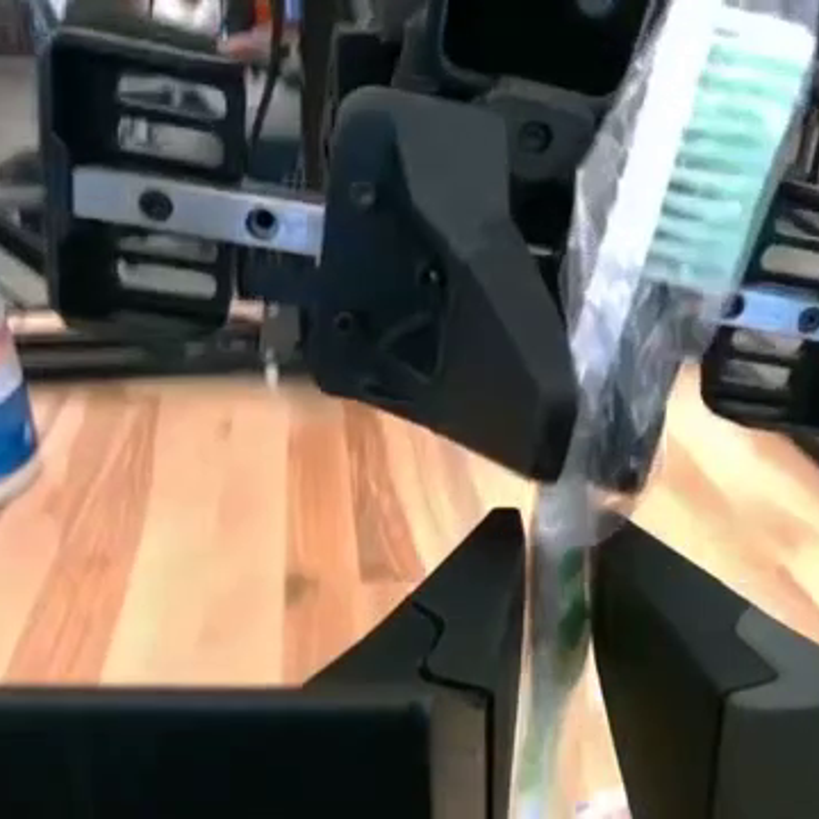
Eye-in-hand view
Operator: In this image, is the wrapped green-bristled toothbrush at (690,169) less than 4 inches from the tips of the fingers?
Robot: Yes
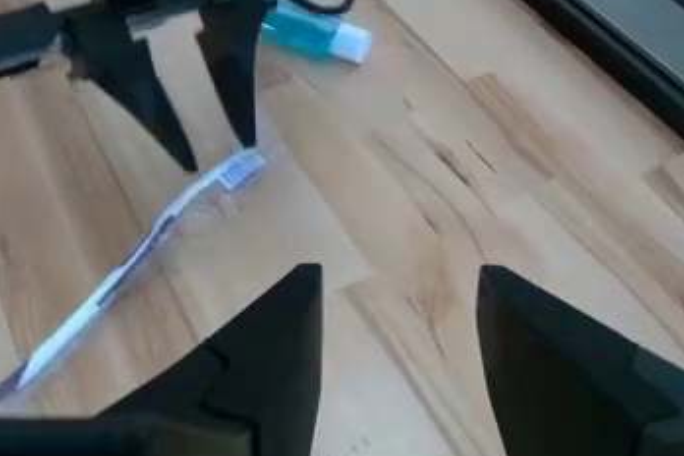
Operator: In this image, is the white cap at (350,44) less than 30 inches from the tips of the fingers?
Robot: Yes
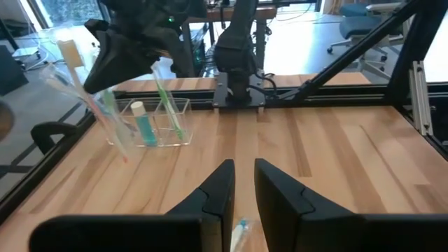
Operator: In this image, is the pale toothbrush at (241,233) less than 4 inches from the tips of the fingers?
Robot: No
